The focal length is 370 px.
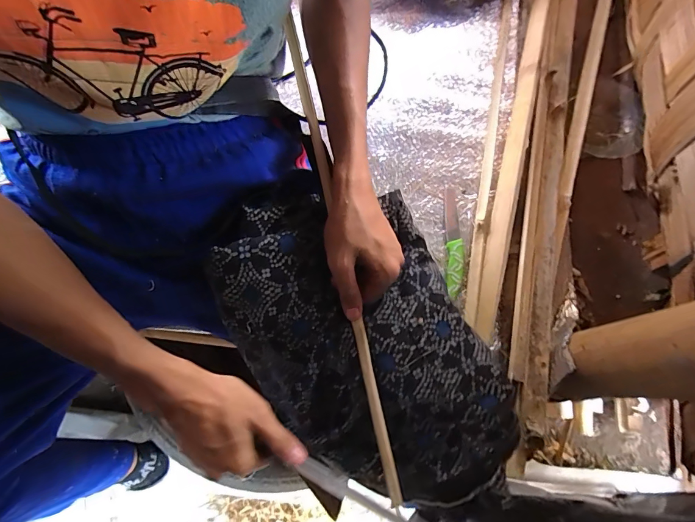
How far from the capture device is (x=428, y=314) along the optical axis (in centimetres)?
38.0

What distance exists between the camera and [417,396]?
36.4cm

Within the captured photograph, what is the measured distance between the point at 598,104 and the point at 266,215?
59.0 cm

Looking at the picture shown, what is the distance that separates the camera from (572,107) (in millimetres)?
597

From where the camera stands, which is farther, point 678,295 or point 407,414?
point 678,295

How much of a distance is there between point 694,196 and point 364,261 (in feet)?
1.240

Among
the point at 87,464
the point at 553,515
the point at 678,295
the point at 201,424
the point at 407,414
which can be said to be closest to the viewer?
the point at 201,424

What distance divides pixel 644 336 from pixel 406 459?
0.807 feet

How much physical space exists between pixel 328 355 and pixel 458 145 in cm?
40.0

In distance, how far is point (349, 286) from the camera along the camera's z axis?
0.345 metres

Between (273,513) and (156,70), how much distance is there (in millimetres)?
932

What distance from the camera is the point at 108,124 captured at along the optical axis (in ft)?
0.935

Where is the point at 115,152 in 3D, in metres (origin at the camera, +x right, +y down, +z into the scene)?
(-0.199, -0.093, 0.318)

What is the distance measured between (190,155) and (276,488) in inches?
22.36

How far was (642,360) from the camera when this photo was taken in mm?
338

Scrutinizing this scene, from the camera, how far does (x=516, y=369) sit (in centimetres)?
46.0

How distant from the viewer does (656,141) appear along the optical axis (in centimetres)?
47.9

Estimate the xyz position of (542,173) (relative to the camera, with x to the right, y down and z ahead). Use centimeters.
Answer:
(28.4, -12.8, 54.7)

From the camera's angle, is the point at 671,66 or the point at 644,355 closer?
the point at 644,355

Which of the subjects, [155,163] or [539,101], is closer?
[155,163]

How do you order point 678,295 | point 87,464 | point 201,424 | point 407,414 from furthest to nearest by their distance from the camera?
point 87,464, point 678,295, point 407,414, point 201,424

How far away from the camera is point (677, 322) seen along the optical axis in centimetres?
30.7

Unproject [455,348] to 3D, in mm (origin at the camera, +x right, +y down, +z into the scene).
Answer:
(109, 87, 375)
